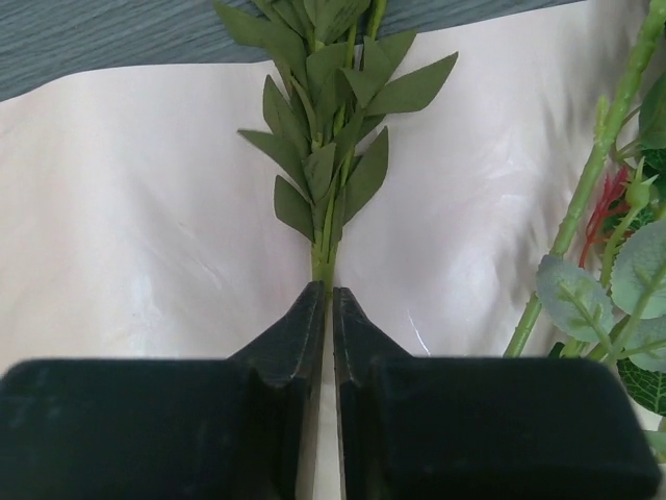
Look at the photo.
### The spot at pixel (220, 257) nearer to the lens than the spot at pixel (615, 252)?
Nope.

### For this image, determine the depth of the spot at pixel (353, 51). I need it in cm. Use a full sentence.
Along the camera's viewing axis, the spot at pixel (353, 51) is 15.0 cm out.

### So how far is the spot at pixel (434, 294) from the spot at pixel (615, 252), in cm? Use a full sentence.
The distance of the spot at pixel (434, 294) from the spot at pixel (615, 252) is about 5.9 cm.

### Distance from the spot at pixel (353, 51) to the spot at pixel (220, 257), in cm? Use a full sentence.
Going straight from the spot at pixel (220, 257) to the spot at pixel (353, 51) covers 9.2 cm.

